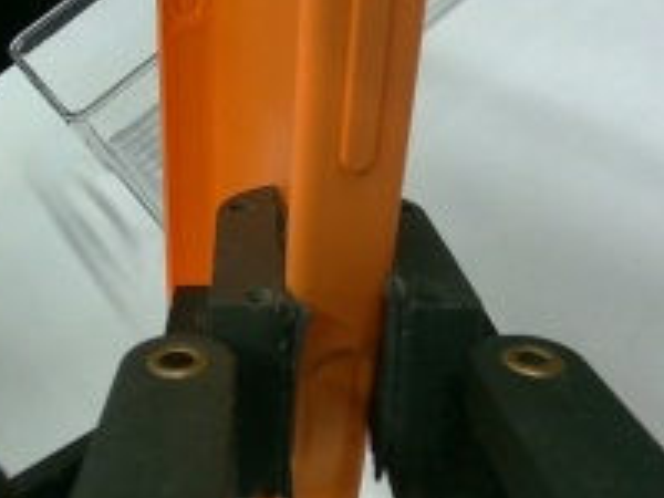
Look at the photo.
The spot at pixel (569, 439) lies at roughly 0.064 meters from the camera.
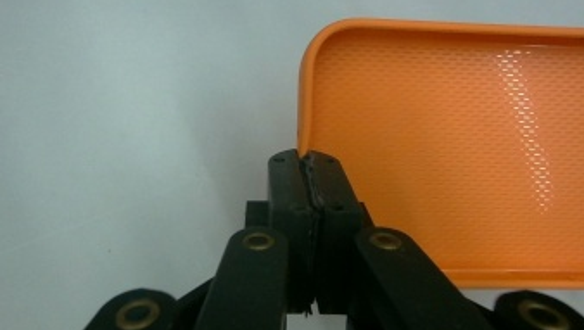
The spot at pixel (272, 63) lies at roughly 0.168 meters from the camera.
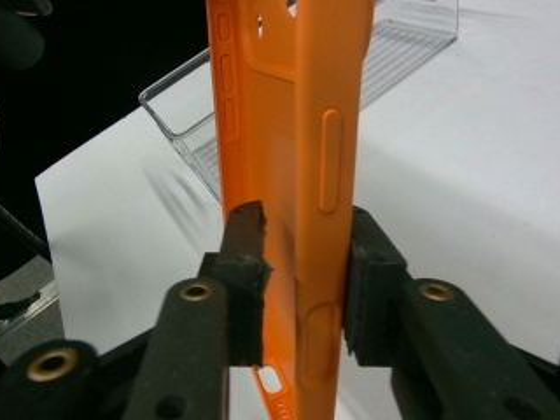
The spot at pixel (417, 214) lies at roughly 0.231 meters from the camera.
